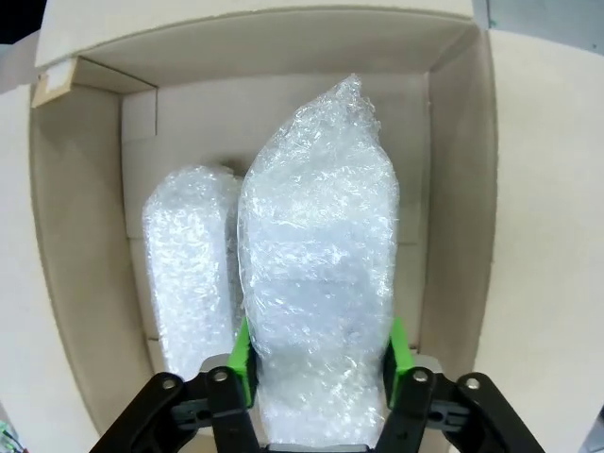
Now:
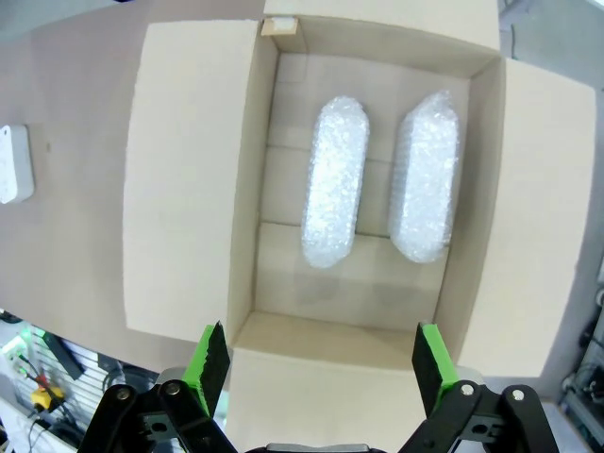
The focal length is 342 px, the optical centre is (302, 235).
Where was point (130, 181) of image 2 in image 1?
out of view
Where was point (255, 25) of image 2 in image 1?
[27, 93]
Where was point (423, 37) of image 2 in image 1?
[302, 19]
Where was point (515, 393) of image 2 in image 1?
on the gripper
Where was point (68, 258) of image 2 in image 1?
out of view
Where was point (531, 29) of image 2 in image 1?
out of view
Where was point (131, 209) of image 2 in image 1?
out of view
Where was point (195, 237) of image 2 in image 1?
[49, 398]
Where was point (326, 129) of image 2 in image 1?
[156, 240]
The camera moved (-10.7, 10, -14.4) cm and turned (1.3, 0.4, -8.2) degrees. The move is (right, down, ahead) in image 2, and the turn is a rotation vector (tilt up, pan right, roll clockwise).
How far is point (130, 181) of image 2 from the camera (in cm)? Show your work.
Match in image 1: out of view, so can't triangulate
Depth by eye ≈ 31.8 cm
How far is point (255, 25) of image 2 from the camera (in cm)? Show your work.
Match in image 1: (27, 93)
Lens distortion: too large to triangulate
Depth by eye ≈ 28.9 cm
